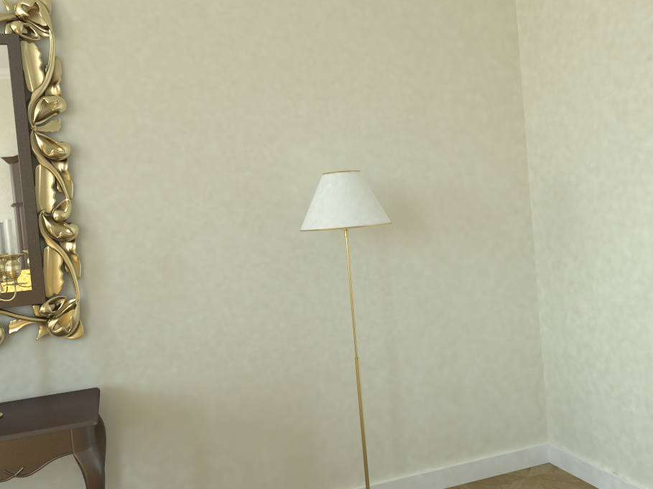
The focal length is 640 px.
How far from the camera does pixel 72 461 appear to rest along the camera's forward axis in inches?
102

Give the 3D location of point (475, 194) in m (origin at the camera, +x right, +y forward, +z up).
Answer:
(0.75, 3.17, 0.25)

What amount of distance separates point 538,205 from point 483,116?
527mm

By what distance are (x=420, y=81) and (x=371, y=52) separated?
0.92 feet

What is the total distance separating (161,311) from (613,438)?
82.3 inches

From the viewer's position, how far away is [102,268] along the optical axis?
2.62 metres

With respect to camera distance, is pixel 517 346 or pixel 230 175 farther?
pixel 517 346

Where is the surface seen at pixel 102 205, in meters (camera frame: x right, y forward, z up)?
(-0.92, 2.62, 0.16)

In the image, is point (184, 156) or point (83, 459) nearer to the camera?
point (83, 459)

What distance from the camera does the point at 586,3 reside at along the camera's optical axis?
276 centimetres

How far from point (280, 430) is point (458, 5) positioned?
221 centimetres

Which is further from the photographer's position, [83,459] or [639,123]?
[639,123]

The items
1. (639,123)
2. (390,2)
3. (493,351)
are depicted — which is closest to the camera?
(639,123)

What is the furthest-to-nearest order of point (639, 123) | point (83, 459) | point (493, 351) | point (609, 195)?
point (493, 351), point (609, 195), point (639, 123), point (83, 459)

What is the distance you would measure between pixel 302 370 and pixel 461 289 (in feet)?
2.93

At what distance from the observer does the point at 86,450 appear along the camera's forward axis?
212cm

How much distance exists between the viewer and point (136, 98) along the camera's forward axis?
2650 millimetres

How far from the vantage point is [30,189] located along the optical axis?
2.48 meters

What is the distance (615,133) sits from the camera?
2686 millimetres

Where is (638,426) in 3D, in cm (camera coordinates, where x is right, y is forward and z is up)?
(134, 273, -78)

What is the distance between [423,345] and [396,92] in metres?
1.22

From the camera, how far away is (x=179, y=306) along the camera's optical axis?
107 inches

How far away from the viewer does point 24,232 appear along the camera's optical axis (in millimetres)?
2479
